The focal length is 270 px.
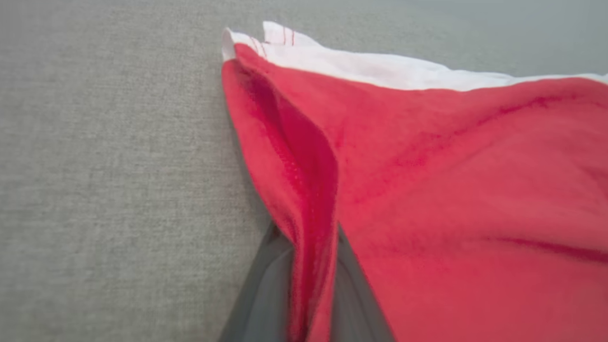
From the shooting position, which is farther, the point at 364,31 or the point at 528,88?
the point at 364,31

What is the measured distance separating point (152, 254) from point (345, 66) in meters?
0.134

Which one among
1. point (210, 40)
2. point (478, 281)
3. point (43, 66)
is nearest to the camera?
point (478, 281)

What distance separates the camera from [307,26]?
0.204m

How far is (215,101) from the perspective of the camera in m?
0.138

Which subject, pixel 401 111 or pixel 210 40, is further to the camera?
pixel 210 40

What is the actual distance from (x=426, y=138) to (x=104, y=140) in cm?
14.3

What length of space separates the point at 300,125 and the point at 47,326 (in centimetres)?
10.5

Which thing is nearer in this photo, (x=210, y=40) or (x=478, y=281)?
(x=478, y=281)

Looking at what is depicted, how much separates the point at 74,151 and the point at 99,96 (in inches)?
1.21

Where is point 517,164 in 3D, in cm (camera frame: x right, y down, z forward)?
(10.8, -0.3, 13.5)

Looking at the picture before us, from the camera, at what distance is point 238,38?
15.4cm

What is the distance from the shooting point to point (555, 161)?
0.467 ft

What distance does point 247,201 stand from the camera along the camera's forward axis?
0.111m

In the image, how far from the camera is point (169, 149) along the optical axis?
0.382ft

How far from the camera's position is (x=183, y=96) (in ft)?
0.441

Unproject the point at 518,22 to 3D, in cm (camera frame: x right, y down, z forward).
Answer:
(53.0, -36.9, 65.7)

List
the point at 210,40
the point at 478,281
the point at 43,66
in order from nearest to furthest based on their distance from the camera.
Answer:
the point at 478,281
the point at 43,66
the point at 210,40

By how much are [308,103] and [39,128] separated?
11.1 cm

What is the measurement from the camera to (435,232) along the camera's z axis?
107 millimetres

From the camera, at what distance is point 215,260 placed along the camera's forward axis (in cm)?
9.7

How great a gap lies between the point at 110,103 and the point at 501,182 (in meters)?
0.182

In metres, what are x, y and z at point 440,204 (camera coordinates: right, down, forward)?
(0.058, 0.014, 0.114)
